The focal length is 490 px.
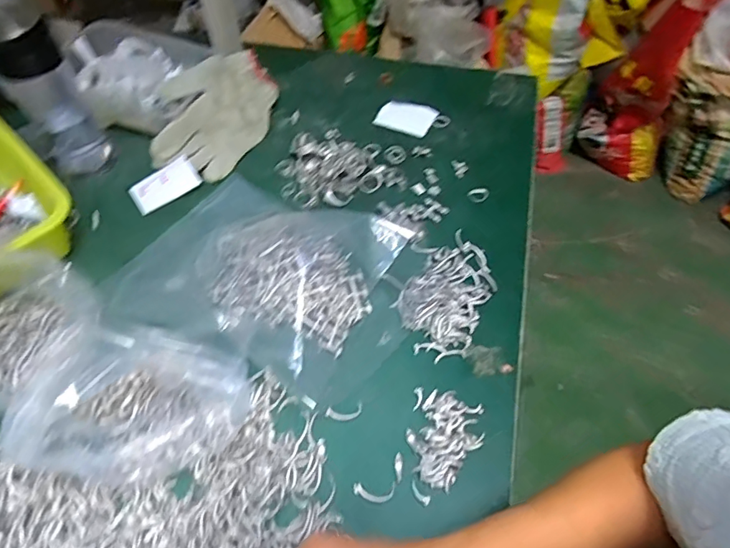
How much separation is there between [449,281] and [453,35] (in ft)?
3.817

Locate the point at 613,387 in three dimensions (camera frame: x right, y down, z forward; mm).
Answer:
(615, 282, 1224)

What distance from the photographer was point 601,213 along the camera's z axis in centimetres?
154.9

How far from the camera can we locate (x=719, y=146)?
1512 mm

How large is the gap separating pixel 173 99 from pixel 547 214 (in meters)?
1.299

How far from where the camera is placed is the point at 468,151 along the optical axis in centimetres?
62.8

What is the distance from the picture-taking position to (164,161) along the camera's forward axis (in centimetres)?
61.5

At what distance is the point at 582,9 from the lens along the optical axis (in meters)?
1.311

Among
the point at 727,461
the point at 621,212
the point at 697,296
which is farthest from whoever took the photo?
the point at 621,212

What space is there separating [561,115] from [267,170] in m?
1.267

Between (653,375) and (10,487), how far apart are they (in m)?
1.302

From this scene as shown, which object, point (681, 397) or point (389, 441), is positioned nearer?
point (389, 441)

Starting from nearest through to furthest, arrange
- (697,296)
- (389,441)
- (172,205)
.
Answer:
(389,441)
(172,205)
(697,296)

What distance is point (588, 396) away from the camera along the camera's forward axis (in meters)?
1.219

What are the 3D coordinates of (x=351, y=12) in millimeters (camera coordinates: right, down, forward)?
(-40, -786, 1485)

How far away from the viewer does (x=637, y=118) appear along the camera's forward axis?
1513mm

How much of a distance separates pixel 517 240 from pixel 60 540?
49.6 cm

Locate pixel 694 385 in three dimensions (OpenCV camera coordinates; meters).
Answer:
(0.808, 0.272, 1.209)

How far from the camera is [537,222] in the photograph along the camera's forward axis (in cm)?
162.5

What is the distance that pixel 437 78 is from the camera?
72.1cm

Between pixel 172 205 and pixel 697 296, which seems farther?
pixel 697 296

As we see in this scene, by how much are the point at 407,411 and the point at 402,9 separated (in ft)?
4.166

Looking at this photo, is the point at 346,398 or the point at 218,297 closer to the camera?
the point at 346,398
